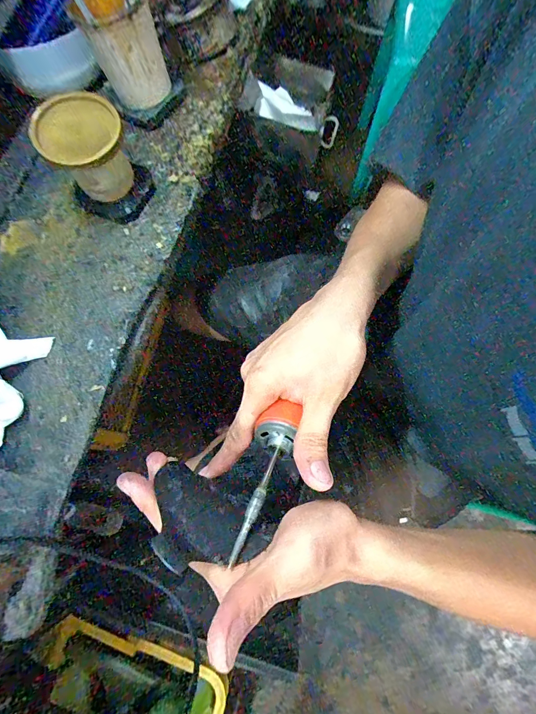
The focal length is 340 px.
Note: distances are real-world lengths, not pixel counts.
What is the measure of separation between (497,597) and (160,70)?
68.1 centimetres

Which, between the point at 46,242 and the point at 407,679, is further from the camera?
the point at 407,679

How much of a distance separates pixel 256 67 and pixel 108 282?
0.47 metres

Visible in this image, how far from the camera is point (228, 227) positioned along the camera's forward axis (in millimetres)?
513

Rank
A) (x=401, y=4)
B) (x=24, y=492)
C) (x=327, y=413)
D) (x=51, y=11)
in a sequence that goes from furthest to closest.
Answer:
(x=401, y=4) > (x=51, y=11) > (x=24, y=492) > (x=327, y=413)

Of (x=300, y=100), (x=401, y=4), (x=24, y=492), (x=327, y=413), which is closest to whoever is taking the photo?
(x=327, y=413)

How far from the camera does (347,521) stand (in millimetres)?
209

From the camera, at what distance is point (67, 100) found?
41.2cm

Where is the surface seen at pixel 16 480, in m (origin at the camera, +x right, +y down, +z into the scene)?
(-0.262, 0.131, 0.363)

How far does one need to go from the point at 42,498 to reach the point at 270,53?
2.534 ft

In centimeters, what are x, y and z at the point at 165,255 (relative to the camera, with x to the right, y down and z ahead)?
(-12.8, -12.8, 44.7)

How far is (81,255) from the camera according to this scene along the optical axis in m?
0.45

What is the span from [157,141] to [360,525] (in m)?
0.54

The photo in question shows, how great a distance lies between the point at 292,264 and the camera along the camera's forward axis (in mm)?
545

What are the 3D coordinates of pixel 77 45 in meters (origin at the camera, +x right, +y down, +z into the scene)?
(-0.231, -0.380, 0.442)

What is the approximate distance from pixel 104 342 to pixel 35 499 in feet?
0.58

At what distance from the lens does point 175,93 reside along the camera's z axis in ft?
1.60

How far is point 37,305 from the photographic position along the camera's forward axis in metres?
0.43

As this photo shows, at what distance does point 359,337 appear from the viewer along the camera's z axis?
246mm

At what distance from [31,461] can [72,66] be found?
20.08 inches

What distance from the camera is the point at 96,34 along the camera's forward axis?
40.5cm

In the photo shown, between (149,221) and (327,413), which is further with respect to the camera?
(149,221)

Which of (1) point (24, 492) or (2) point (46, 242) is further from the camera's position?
(2) point (46, 242)
